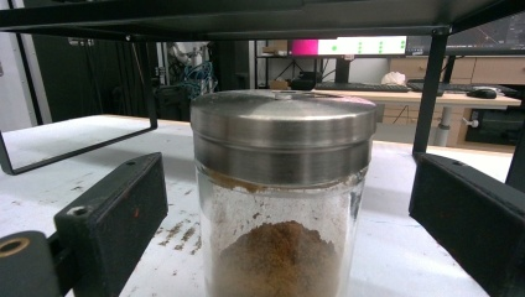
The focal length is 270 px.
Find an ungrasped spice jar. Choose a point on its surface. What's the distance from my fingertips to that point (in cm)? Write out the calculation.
Where the fingertips would meet: pixel (283, 163), depth: about 11.2 cm
Ungrasped spice jar: pixel (281, 191), depth: about 5.7 cm
Ahead = object depth - fingertip depth = 5.7 - 11.2 = -5.5 cm
Right of the fingertips: about -0.5 cm
Down from the fingertips: about 0.3 cm
Distance = sqrt(ahead^2 + right^2 + down^2) = sqrt((-5.5)^2 + (-0.5)^2 + 0.3^2) = 5.5 cm
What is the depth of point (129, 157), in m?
0.32
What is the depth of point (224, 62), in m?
2.37
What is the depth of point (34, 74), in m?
1.52
